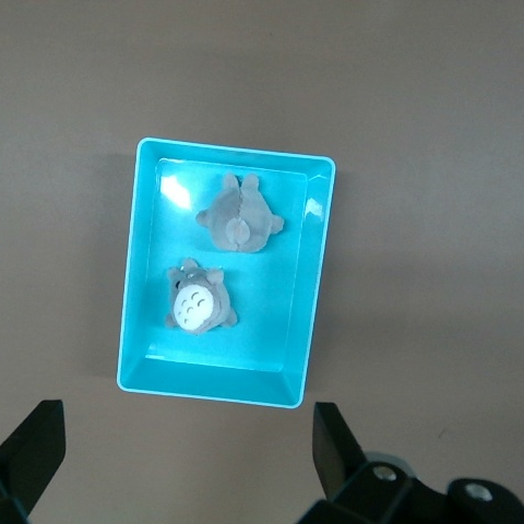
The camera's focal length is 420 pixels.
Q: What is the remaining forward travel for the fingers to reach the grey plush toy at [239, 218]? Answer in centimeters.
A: 37.1 cm.
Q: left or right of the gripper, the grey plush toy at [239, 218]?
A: Right.
